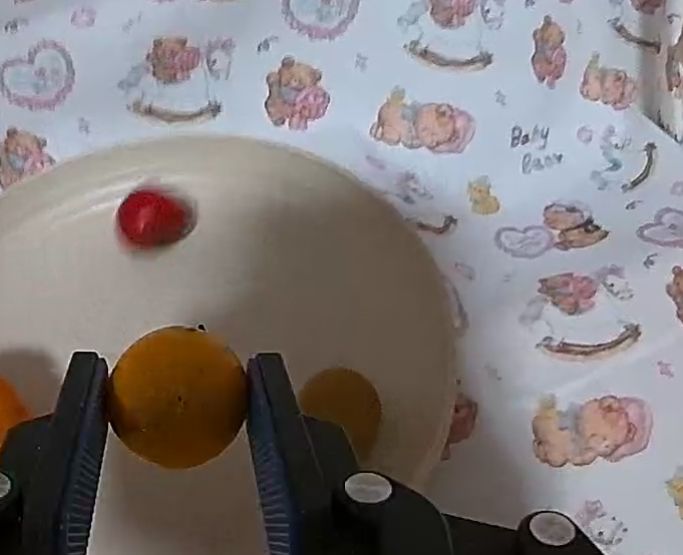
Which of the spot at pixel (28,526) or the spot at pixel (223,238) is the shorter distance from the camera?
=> the spot at pixel (28,526)
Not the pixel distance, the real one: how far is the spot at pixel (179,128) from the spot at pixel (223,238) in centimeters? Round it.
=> ~8 cm
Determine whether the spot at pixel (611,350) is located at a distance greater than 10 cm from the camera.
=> yes
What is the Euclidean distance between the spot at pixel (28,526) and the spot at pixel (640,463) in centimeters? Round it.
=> ~18 cm
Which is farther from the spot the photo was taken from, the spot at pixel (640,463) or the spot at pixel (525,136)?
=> the spot at pixel (525,136)
